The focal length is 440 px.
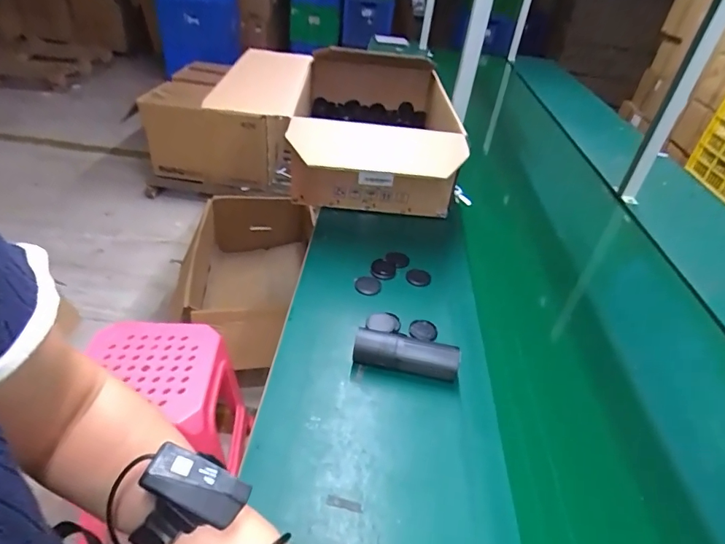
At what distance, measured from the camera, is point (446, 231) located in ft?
3.560

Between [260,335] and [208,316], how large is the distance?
6.49 inches

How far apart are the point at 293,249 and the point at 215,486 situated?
1591 millimetres

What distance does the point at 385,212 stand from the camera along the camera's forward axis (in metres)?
1.096

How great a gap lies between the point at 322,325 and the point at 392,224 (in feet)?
1.309

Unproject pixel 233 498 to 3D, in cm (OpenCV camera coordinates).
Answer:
(-9.0, 15.8, 30.7)

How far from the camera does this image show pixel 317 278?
2.898 ft

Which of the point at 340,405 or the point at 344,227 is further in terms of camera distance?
the point at 344,227

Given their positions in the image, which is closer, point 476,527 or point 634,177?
point 476,527

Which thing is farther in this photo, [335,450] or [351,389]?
[351,389]

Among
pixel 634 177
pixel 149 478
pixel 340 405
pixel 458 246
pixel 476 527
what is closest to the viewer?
pixel 149 478

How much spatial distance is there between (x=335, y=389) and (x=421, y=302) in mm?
265

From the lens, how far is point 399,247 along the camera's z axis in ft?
3.272

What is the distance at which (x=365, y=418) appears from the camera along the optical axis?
637mm

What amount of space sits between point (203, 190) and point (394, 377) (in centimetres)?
196.4

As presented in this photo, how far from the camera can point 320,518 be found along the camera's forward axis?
52.6 cm

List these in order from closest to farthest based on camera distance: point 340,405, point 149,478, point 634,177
point 149,478 < point 340,405 < point 634,177

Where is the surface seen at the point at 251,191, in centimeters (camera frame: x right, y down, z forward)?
(-59.9, -43.7, 239.4)

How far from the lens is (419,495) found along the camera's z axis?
1.818 ft

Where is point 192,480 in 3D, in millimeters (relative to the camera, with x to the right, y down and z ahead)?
(-117, 143, 303)

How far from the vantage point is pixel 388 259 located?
937 millimetres

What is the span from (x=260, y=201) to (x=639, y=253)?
1.459m

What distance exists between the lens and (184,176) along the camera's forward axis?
2.402 m
